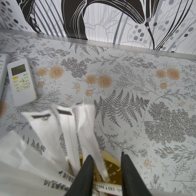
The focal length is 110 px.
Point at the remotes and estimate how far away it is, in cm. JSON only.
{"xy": [21, 82], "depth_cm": 29.2}
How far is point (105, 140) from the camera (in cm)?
27.1
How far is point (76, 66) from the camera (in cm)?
33.5
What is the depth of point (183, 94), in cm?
32.1
